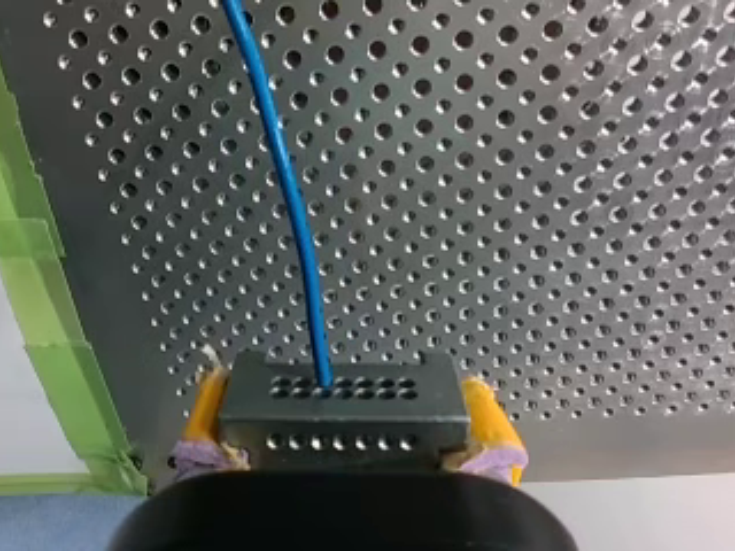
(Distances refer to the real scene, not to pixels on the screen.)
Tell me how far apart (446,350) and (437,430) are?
0.312 meters

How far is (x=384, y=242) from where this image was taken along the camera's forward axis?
0.388 metres

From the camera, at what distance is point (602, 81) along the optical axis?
338 millimetres

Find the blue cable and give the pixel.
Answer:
(290, 193)

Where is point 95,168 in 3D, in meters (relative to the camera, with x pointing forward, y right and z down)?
(0.364, -0.145, -0.057)

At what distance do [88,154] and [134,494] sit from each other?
0.280m

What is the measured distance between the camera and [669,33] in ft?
1.069

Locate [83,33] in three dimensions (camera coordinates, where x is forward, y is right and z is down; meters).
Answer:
(0.327, -0.134, -0.115)

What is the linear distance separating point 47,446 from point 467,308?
32.2cm

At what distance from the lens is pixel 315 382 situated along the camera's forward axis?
0.424 ft

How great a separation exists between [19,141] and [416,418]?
1.035 feet

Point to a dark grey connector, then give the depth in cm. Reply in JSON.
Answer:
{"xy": [341, 428], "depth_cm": 12.2}

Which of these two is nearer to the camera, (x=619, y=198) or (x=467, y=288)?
(x=619, y=198)

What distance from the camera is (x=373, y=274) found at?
401 millimetres

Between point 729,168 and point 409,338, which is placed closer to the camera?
point 729,168

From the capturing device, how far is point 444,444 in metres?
0.125

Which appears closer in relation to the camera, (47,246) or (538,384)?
(47,246)

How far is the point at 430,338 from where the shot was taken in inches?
16.98

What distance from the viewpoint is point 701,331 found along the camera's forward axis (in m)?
0.423
